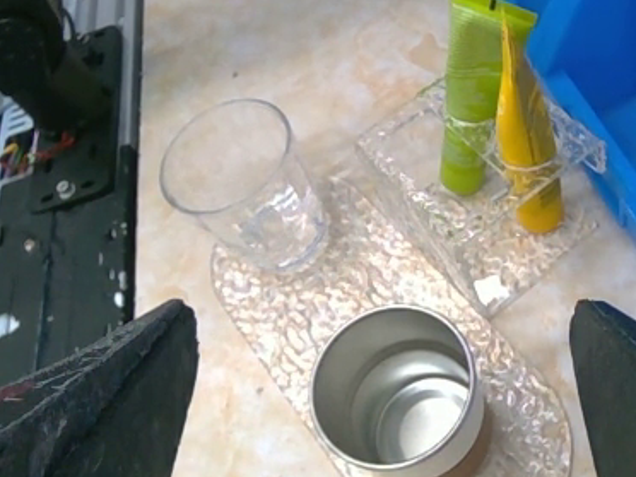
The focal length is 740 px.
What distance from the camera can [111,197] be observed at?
587mm

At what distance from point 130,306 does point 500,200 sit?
26.5 centimetres

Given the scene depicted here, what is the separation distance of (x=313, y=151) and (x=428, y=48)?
119mm

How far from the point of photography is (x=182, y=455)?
454mm

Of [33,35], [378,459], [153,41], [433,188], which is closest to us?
[378,459]

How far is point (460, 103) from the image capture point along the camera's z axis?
0.40 m

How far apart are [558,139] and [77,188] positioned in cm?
38.0

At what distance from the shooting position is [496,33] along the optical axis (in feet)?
1.17

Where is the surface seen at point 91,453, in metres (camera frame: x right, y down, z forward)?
(-0.029, 0.028, 0.102)

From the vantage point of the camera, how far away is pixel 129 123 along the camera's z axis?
62.9 centimetres

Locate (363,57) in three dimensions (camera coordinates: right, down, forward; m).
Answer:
(0.036, -0.142, 0.575)

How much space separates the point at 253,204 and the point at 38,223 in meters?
0.25

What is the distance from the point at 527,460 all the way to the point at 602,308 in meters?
0.27

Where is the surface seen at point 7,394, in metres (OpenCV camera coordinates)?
(-0.040, 0.020, 0.101)

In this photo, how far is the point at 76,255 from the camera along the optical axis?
22.30 inches

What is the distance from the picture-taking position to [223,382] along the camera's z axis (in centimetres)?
46.9

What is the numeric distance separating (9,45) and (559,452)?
452 mm

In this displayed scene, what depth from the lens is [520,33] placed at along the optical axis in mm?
353

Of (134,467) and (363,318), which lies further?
(363,318)

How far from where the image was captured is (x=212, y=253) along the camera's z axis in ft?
1.72

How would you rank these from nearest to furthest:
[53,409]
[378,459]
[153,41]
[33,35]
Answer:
[53,409], [378,459], [33,35], [153,41]

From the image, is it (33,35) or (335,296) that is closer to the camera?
(335,296)

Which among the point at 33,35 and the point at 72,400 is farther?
the point at 33,35
